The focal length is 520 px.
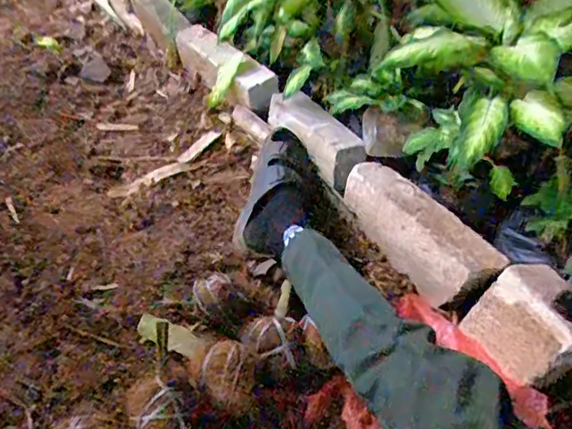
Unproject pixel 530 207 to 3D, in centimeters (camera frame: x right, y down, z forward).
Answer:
(40.1, -1.1, 84.9)

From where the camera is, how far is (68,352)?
0.751m

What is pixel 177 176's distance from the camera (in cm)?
107.8

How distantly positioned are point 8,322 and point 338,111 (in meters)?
0.679

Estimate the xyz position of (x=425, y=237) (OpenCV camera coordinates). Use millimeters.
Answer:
(224, 36, 831)

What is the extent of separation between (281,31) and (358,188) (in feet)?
1.192

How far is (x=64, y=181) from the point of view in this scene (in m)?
1.076

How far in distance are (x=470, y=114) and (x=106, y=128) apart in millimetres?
875

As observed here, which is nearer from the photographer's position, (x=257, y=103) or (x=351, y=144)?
(x=351, y=144)

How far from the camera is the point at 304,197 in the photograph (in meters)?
0.947

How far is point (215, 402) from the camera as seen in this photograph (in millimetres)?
677

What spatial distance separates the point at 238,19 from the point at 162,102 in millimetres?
365

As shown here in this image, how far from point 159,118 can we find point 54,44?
0.382 meters

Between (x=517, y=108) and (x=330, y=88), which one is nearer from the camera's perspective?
(x=517, y=108)

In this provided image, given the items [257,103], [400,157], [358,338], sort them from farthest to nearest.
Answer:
[257,103]
[400,157]
[358,338]

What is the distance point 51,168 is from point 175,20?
0.518 m

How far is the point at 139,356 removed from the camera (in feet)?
2.450

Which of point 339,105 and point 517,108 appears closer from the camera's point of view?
point 517,108

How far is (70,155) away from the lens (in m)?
1.138

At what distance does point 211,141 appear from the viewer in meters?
1.178

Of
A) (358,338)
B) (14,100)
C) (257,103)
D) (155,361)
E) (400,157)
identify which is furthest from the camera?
(14,100)

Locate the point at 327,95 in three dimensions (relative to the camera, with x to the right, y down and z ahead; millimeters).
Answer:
(83, -234, 1021)

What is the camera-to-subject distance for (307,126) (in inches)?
40.48
